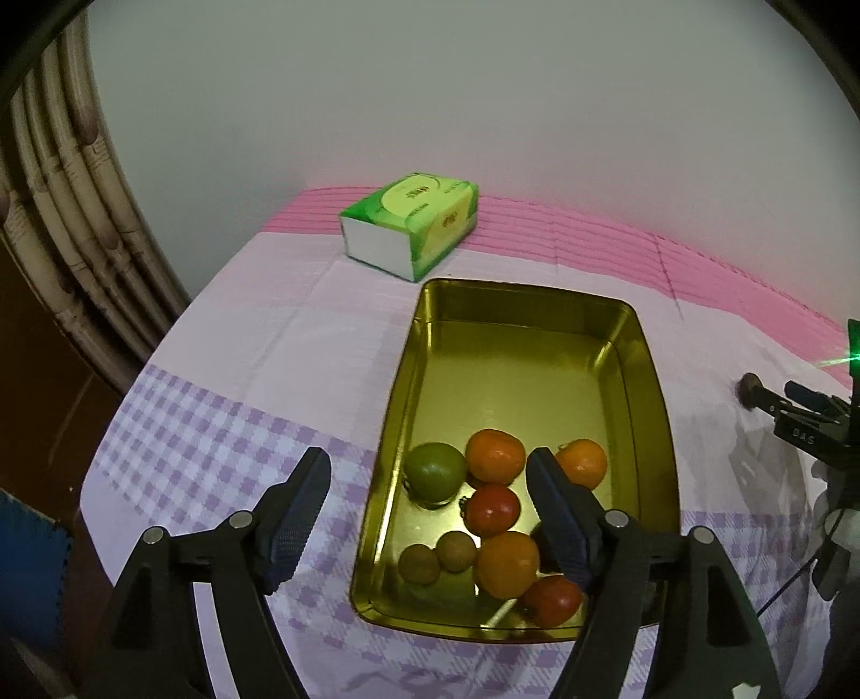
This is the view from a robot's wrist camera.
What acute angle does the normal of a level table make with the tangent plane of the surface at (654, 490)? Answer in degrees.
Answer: 3°.
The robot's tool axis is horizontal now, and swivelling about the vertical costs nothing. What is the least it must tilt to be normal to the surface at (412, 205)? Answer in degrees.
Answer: 86°.
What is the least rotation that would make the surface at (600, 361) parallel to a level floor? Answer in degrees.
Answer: 1°.
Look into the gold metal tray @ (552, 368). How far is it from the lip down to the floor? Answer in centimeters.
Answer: 4 centimetres.
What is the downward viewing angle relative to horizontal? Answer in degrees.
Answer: 51°.
